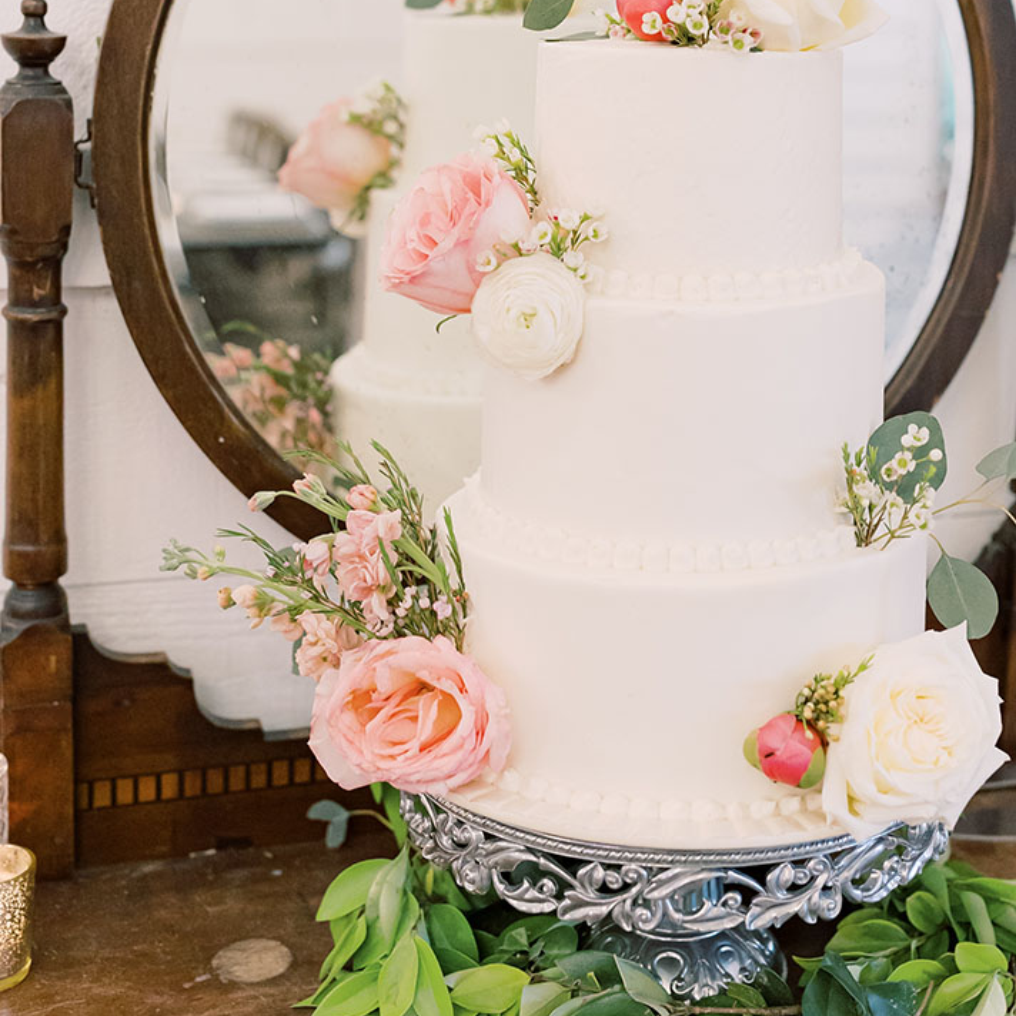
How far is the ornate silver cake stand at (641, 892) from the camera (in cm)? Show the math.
Endpoints: (403, 817), (946, 848)
Physical size ≈ 32.8 cm
Size in the image = √((946 - 403)² + (848 - 817)²) = 544 px
Focal length ≈ 1650 px
Depth = focal length × physical size / size in the image = 1650 × 32.8 / 544 = 99.5 cm
